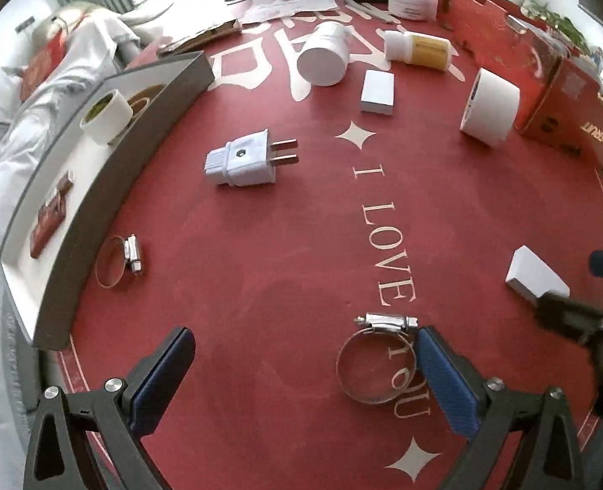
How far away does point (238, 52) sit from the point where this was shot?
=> 23.6 cm
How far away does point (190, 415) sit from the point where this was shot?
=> 10.6 cm
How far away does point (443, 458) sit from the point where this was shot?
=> 8.2 cm
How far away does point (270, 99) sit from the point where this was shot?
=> 18.6 cm
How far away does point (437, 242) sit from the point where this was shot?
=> 12.5 cm
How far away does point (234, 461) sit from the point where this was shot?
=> 9.5 cm
